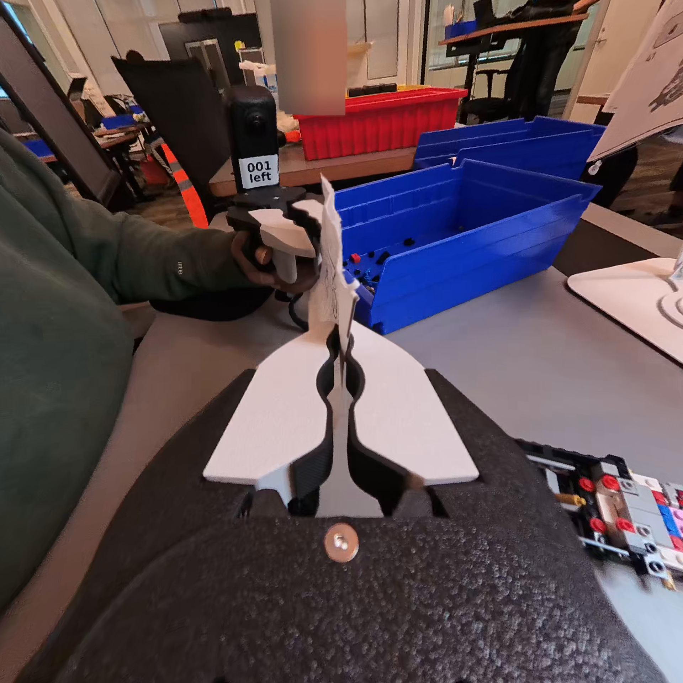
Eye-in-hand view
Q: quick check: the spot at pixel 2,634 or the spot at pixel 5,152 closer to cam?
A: spot at pixel 2,634
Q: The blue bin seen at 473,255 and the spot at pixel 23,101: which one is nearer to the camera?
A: blue bin seen at 473,255
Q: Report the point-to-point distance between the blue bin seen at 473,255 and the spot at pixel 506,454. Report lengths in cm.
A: 27.5
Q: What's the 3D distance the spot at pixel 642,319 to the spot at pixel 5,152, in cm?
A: 65.0
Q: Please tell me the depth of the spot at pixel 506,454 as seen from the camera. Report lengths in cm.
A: 6.9
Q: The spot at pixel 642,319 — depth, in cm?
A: 29.8
